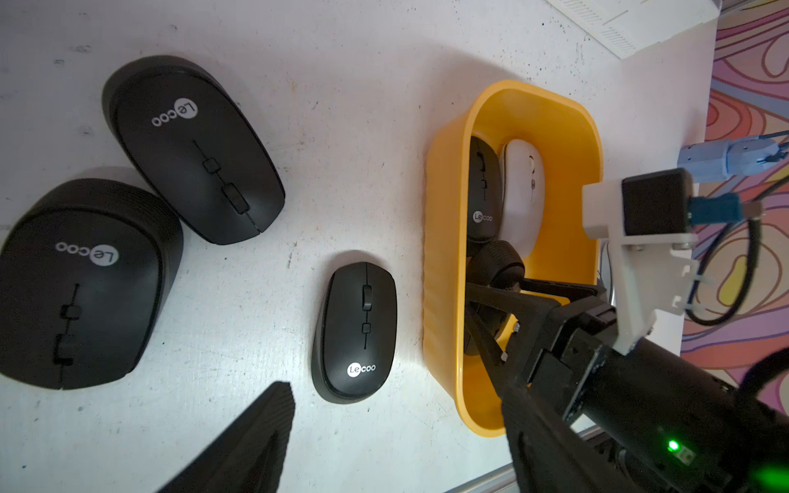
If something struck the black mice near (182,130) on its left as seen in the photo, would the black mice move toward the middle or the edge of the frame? The middle.
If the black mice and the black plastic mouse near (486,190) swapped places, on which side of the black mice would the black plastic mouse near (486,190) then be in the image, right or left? Left.
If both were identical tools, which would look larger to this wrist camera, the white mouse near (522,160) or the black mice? The black mice.
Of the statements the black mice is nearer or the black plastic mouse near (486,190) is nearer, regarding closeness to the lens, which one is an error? The black plastic mouse is nearer.
